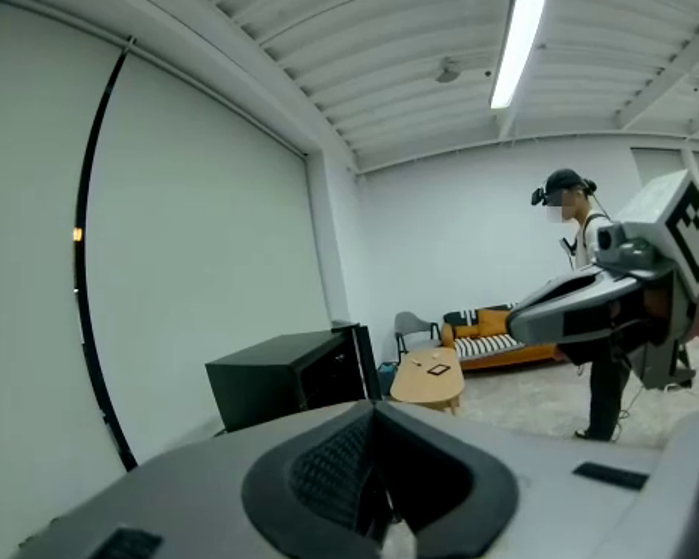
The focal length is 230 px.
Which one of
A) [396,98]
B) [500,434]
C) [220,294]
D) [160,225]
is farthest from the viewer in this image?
[396,98]

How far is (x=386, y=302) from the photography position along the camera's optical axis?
293.3 centimetres

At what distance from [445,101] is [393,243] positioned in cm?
175.0

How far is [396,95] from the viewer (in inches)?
72.83

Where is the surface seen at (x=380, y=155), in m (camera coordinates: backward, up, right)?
(-2.837, 1.663, 0.393)

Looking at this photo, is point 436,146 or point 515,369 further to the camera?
point 436,146

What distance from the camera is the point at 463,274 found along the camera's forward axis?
2.599 m

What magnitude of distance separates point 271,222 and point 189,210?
2.165 feet

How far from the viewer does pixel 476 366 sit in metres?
2.044

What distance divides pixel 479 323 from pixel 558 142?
8.806 feet

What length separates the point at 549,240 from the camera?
86.59 inches

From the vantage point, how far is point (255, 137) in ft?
5.139

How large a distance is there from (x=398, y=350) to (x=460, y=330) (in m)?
0.788

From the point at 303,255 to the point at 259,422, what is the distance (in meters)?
1.529

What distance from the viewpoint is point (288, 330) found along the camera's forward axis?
5.272 feet

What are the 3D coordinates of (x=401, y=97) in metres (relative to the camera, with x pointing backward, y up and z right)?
(-1.869, 1.798, 0.475)

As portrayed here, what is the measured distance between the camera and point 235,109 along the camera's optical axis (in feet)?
4.409

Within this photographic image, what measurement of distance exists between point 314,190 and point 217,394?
6.570 ft

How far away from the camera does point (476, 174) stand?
8.186 ft

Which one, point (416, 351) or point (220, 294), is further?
point (416, 351)

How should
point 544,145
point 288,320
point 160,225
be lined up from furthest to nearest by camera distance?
1. point 544,145
2. point 288,320
3. point 160,225

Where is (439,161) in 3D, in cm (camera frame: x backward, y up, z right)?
(-266.4, 155.1, 114.4)

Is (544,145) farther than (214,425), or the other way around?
(544,145)
